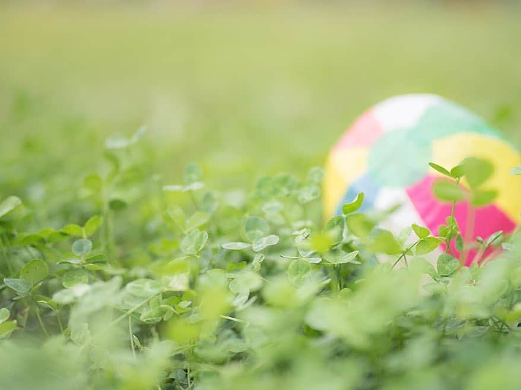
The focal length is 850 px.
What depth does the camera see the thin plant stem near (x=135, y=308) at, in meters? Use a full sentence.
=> The depth of the thin plant stem near (x=135, y=308) is 0.595 meters.
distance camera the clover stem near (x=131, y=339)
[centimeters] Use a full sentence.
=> In camera coordinates, the clover stem near (x=131, y=339) has a depth of 60.9 centimeters.
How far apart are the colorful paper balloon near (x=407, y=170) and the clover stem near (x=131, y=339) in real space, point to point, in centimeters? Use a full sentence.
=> Going straight from the colorful paper balloon near (x=407, y=170) to the clover stem near (x=131, y=339) covers 30.3 centimeters.
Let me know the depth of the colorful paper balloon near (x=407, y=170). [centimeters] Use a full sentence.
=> Measured from the camera, the colorful paper balloon near (x=407, y=170) is 77.9 centimeters away.
